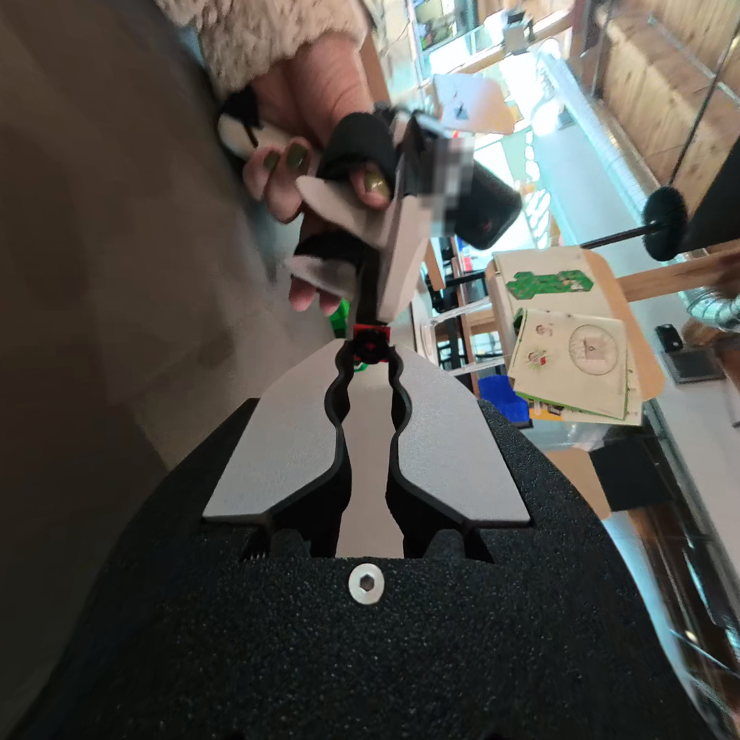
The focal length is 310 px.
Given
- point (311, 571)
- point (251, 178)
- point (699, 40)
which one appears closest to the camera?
point (311, 571)

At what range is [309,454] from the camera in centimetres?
7.6

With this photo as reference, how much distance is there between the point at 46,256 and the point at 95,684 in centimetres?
10.9

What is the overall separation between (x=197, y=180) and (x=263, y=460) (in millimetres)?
151

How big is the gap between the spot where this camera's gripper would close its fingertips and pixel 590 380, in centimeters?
49.4

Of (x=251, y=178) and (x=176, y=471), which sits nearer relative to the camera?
(x=176, y=471)

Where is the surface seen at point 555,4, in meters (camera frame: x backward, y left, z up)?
(-4.655, -2.777, 5.481)

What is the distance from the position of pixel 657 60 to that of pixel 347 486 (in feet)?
19.279

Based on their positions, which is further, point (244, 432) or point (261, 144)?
point (261, 144)

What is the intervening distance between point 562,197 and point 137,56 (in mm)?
5967

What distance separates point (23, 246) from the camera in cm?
8.8

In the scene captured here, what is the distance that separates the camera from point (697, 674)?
8.824 ft

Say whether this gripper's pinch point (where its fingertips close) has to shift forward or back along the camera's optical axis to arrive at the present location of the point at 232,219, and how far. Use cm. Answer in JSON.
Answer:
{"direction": "forward", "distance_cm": 2.8}

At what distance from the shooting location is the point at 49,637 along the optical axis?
79 millimetres

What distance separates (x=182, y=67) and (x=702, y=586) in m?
4.438

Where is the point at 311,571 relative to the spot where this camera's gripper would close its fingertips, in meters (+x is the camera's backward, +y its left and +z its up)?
(0.092, 0.010, -0.043)

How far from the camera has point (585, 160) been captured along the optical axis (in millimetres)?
4738

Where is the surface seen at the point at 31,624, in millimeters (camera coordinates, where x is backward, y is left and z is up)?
(-76, 83, -63)

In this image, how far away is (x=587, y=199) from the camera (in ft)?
14.594

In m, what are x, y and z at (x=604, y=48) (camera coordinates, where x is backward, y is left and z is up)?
(-4.532, -3.429, 4.690)

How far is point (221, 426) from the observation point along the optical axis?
0.083 m

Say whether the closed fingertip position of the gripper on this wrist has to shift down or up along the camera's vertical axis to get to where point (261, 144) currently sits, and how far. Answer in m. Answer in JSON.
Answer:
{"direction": "up", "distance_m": 0.113}

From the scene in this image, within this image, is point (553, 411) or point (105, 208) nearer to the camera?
point (105, 208)

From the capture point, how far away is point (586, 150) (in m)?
4.809

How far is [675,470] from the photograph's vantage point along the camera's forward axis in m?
3.096

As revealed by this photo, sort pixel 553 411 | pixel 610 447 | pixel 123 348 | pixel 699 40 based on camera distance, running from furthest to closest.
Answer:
1. pixel 699 40
2. pixel 610 447
3. pixel 553 411
4. pixel 123 348

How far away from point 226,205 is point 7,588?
0.170 metres
